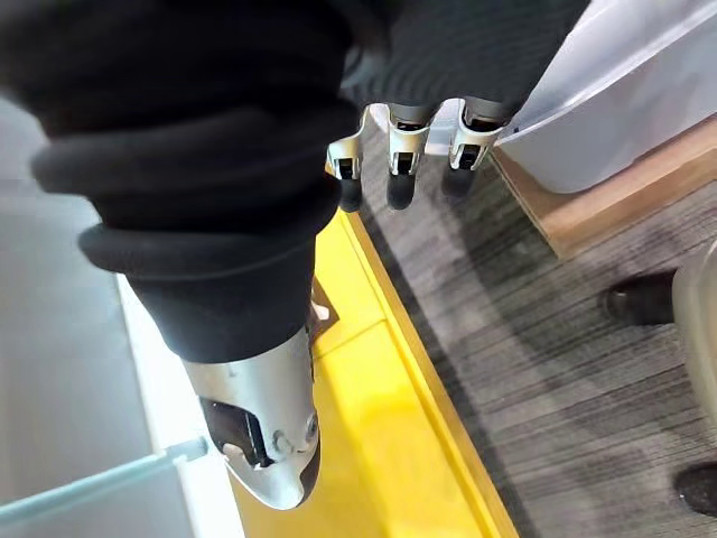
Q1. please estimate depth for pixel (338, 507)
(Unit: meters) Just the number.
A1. 0.460

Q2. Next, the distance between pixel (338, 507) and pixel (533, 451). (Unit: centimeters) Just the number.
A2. 31.9

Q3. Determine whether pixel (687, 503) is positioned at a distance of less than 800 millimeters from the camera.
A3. Yep

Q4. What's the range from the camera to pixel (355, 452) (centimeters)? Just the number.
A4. 45.1

